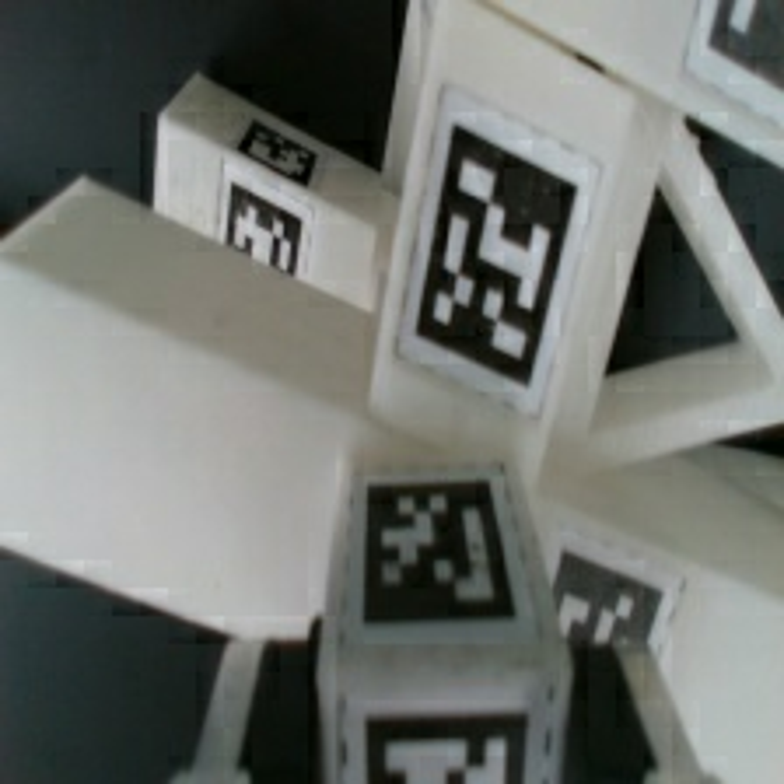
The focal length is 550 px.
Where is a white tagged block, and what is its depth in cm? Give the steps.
Location: (442, 656)
Opposite edges: (327, 624), (554, 624)
Apparent size = 554 - 327 = 227 px
Real size ≈ 2.7 cm
Depth = focal length * real size / apparent size = 550 * 2.7 / 227 = 6.5 cm
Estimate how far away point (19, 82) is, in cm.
17.2
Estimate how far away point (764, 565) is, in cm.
10.7
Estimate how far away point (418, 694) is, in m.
0.062
